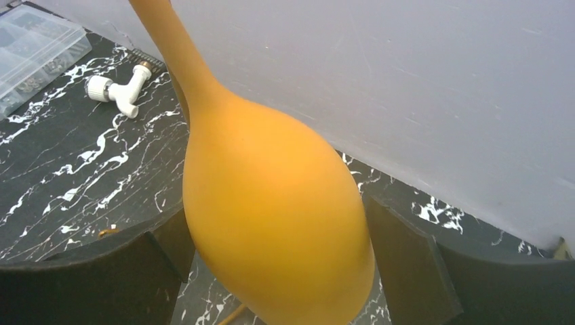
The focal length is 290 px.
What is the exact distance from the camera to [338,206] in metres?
0.110

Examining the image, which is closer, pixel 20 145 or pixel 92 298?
pixel 92 298

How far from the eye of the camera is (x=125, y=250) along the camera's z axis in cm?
8.0

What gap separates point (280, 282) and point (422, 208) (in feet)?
1.155

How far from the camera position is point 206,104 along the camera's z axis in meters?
0.089

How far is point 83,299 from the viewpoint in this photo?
6.3 cm

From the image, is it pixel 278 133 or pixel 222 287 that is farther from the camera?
pixel 222 287

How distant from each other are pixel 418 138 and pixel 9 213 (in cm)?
52.3

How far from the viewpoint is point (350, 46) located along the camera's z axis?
320 millimetres

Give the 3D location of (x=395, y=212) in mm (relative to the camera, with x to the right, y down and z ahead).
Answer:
(41, 18, 112)

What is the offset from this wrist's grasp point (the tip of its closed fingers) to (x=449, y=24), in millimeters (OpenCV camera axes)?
(151, -143, 108)

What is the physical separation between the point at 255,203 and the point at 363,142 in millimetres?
346

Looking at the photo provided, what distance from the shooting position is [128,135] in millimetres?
436

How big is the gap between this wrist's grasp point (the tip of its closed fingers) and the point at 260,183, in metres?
0.056

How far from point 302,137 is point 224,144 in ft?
0.096

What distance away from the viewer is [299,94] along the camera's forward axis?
41.0 cm

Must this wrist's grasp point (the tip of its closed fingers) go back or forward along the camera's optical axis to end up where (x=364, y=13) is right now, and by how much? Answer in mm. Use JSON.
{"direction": "forward", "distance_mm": 137}

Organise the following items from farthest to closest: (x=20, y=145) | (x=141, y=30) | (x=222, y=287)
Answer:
(x=141, y=30), (x=20, y=145), (x=222, y=287)

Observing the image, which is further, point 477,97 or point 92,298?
point 477,97

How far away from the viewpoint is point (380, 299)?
339mm

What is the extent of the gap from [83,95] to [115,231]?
25.3 centimetres

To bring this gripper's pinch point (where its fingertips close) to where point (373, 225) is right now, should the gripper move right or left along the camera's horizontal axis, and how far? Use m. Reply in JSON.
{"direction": "right", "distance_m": 0.047}

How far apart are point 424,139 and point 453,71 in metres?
0.098

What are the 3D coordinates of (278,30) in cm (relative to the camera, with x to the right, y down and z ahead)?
(-1.2, -16.0, 34.8)

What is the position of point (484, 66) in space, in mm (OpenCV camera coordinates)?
(181, -92, 268)

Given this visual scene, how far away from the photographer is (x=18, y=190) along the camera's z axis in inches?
15.01

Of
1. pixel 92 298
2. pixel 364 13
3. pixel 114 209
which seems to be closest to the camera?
pixel 92 298
